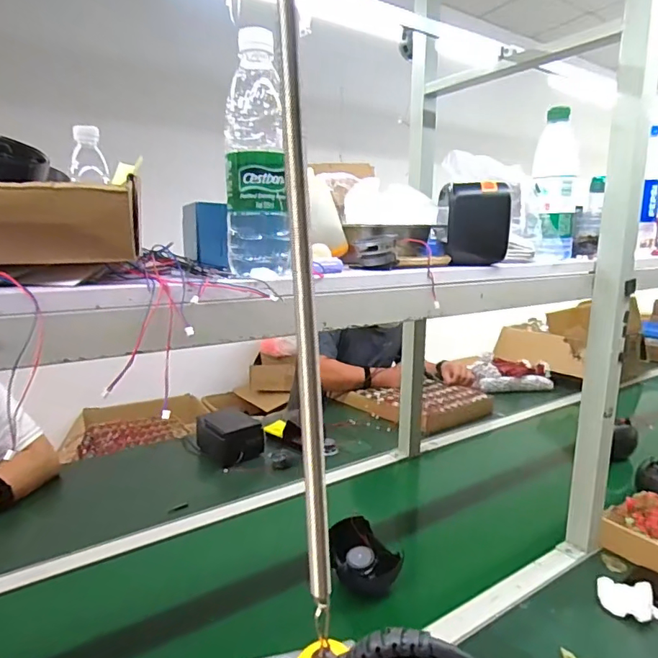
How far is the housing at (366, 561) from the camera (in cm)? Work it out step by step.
Endpoints: (329, 528), (390, 589)
Real size: about 13.6 cm
Size in the image = sqrt((390 - 329)^2 + (589 - 528)^2) = 86 px
Focal length: about 490 px
Depth = focal length * real size / size in the image = 490 * 13.6 / 86 = 77.5 cm
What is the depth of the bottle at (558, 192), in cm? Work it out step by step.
Endpoints: (562, 105), (548, 257)
Real size: about 22.7 cm
Size in the image = sqrt((562 - 548)^2 + (257 - 105)^2) = 153 px
Depth = focal length * real size / size in the image = 490 * 22.7 / 153 = 72.7 cm
